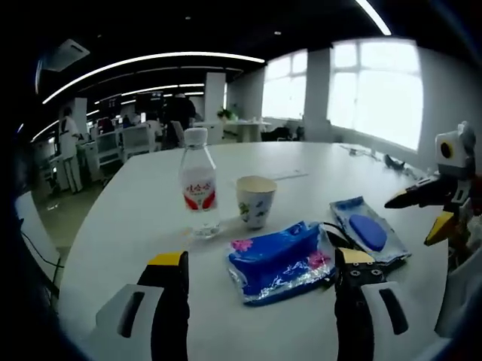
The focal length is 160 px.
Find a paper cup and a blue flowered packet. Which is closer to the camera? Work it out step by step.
Paper cup: at (257, 195), depth ~ 24.9 cm
Blue flowered packet: at (273, 267), depth ~ 18.6 cm
Depths: 18.6 < 24.9
Closer to the camera: blue flowered packet
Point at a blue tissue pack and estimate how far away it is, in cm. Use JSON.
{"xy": [370, 231], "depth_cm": 25.8}
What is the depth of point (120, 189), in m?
0.370
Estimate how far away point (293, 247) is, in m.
0.195
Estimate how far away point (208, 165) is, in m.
0.213
